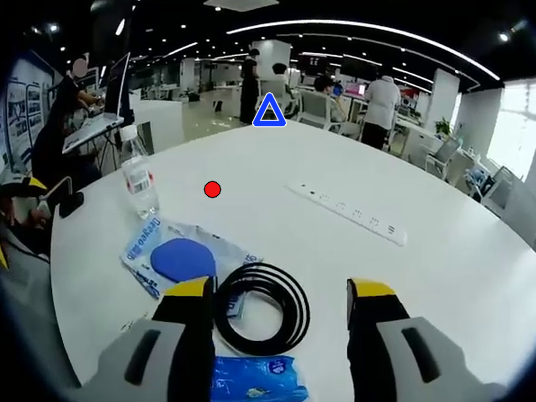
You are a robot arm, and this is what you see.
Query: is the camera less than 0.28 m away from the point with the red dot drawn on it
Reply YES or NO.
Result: NO
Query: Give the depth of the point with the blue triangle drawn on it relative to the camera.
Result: 2.695 m
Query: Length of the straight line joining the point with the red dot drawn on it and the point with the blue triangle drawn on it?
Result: 2.670 m
